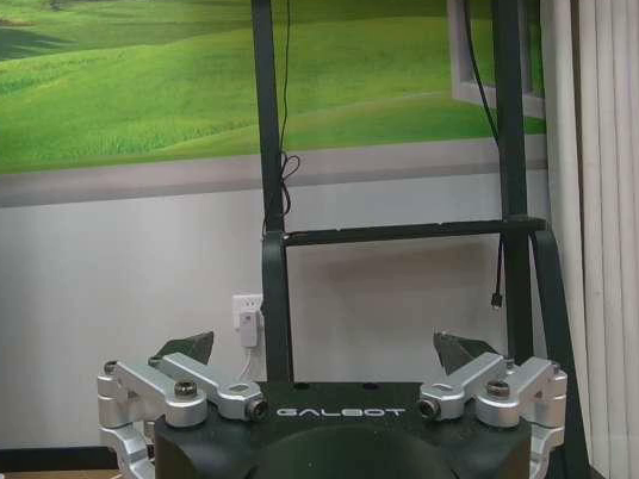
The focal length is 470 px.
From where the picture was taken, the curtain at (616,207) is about 96.3 cm away.
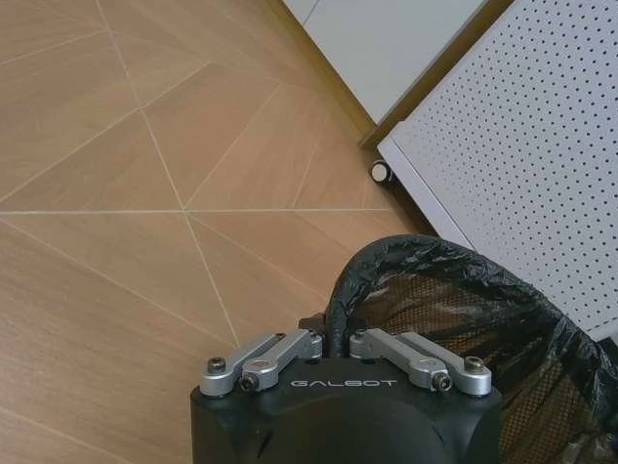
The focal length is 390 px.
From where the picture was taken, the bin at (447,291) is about 27.5 cm away.
